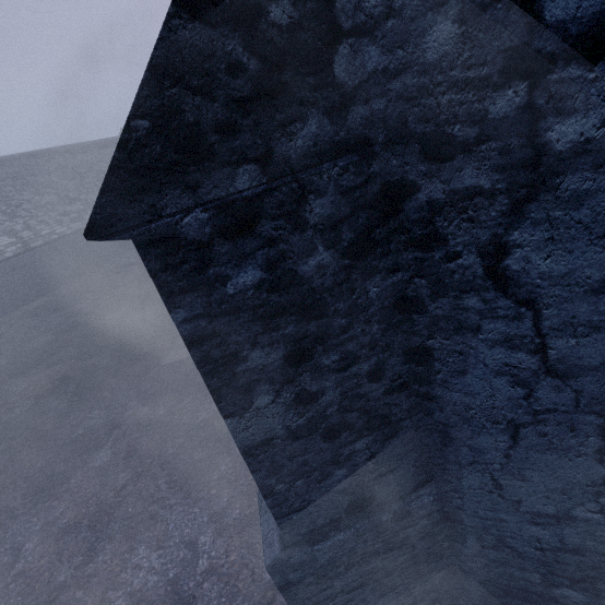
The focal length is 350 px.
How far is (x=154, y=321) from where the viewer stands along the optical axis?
43.4ft

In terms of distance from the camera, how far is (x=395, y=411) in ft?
7.52

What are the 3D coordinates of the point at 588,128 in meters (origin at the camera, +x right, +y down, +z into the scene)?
(1.06, -0.65, 1.31)

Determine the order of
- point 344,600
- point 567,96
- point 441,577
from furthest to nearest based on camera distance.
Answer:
point 441,577 → point 344,600 → point 567,96

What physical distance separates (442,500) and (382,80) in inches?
112

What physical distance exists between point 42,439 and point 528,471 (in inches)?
404

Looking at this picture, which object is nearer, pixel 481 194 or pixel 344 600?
pixel 481 194

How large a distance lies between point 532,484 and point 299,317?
1910 millimetres

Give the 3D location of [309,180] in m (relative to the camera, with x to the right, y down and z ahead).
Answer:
(0.03, -0.56, 1.59)

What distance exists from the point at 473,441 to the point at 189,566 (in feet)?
15.4

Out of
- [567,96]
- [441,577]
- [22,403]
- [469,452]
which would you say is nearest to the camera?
[567,96]

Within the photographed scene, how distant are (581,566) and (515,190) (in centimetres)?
273

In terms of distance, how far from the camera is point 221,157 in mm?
1459

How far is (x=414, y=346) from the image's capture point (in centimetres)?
210

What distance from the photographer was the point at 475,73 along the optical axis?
1.35 metres

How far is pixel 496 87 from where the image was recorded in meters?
1.35

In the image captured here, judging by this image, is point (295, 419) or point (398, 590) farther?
point (398, 590)

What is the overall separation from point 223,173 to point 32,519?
26.8 feet

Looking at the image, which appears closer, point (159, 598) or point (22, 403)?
point (159, 598)

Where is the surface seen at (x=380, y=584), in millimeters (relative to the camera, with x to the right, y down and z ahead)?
(648, 2349, 2962)

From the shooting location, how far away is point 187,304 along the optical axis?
5.51 feet

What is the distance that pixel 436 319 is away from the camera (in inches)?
76.8

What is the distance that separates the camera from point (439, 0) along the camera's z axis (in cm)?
128
